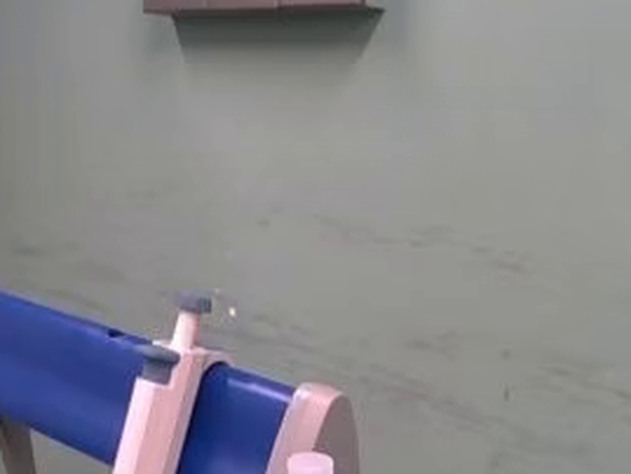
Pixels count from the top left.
camera to the point at (80, 362) distance pls
Report lengths in m. Round it. -> 0.50
Is it the point at (174, 132) or the point at (613, 111) that's closer to the camera? -> point at (613, 111)
What depth does the camera see the point at (444, 167) at in m? Round it. -> 0.78
From this vantage point, how far off is the point at (477, 411) in m? Round it. -> 0.77
How far back from the lens is the point at (141, 332) in m? Round it. -> 1.01
